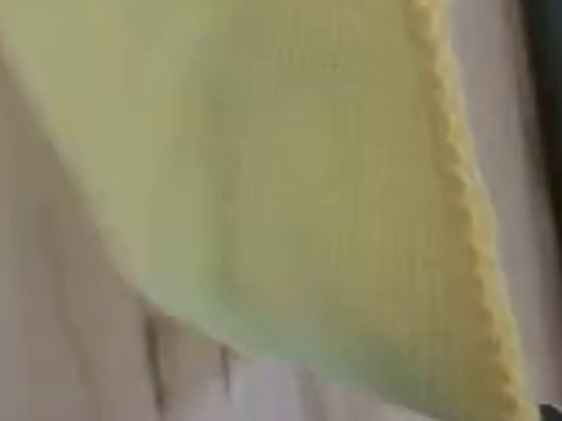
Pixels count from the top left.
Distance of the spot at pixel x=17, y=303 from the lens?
10.5in.
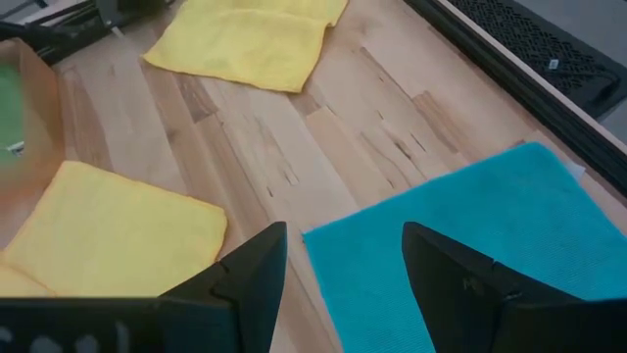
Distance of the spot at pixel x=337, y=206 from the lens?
14.3in.
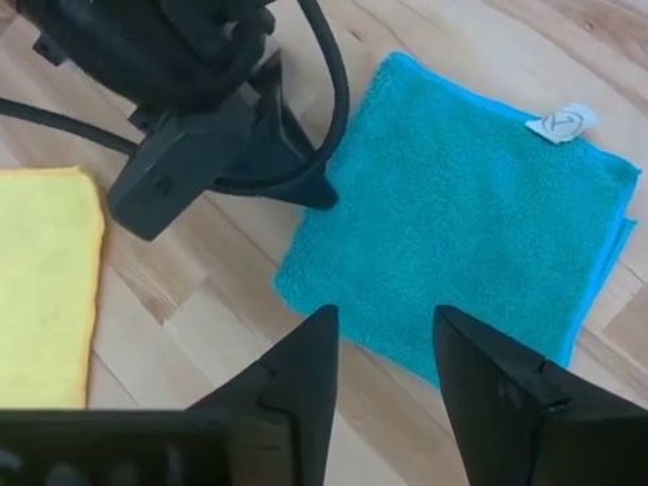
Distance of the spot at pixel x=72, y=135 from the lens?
12.5in.
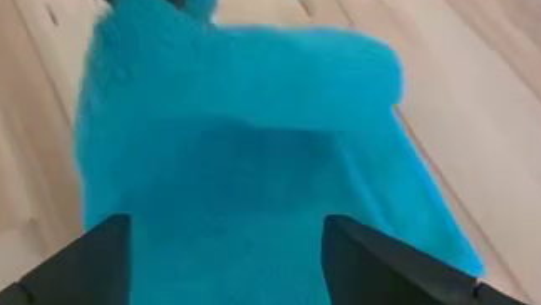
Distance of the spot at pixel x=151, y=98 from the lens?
5.5in.
